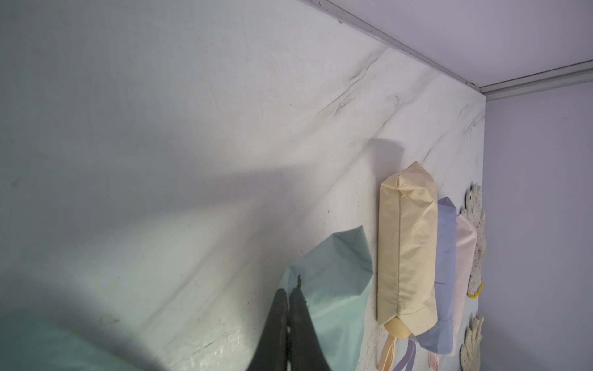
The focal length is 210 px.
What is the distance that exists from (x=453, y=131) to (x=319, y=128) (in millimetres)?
319

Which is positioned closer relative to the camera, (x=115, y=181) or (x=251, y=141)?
(x=115, y=181)

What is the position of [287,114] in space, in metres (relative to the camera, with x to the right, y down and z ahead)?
(-0.004, -0.047, 0.153)

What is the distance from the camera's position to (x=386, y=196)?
0.692 ft

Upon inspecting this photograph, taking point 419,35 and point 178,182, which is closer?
point 178,182

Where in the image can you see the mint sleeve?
[333,289]

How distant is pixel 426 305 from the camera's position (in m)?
0.22

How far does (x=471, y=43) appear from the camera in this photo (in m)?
0.30

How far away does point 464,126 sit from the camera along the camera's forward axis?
39.2 centimetres

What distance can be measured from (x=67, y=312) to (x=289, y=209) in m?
0.12

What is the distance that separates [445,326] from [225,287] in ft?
0.88

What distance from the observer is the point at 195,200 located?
0.388 feet

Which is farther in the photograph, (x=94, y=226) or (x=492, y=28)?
(x=492, y=28)

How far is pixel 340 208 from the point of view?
0.632 feet

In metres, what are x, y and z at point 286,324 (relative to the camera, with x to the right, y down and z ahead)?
(-0.002, 0.047, 0.073)

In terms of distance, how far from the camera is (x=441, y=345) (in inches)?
9.50

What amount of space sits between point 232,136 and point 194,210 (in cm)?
4.7

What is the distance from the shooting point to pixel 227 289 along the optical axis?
13.1 centimetres
